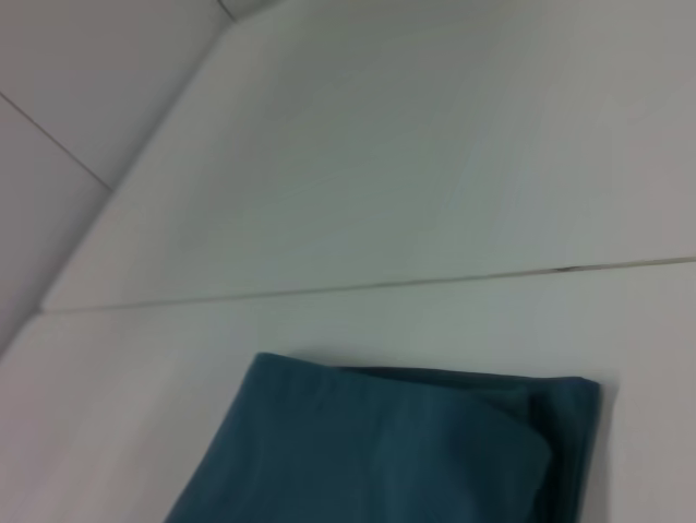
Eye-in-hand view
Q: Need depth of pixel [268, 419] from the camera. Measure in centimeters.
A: about 46.8cm
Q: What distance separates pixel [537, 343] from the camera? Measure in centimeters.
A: about 38.7cm
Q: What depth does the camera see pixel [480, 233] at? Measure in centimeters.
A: about 47.3cm
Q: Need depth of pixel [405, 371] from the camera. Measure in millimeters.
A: about 429mm
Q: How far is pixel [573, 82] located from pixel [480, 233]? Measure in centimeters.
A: about 15.2cm
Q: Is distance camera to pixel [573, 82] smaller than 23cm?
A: no
